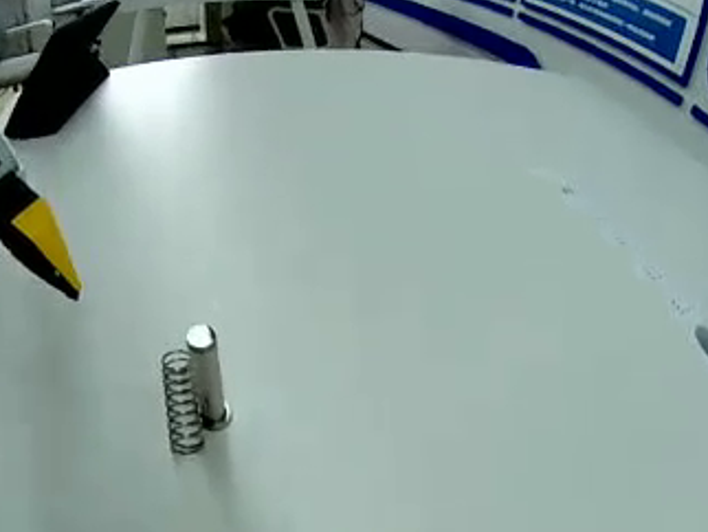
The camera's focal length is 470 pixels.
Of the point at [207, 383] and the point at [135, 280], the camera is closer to the point at [207, 383].
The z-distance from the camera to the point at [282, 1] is one hundred ninety-nine centimetres.
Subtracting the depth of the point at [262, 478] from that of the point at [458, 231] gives seventeen centimetres.
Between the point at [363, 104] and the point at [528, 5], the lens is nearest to the point at [363, 104].
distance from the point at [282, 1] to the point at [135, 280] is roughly two hundred eighteen centimetres
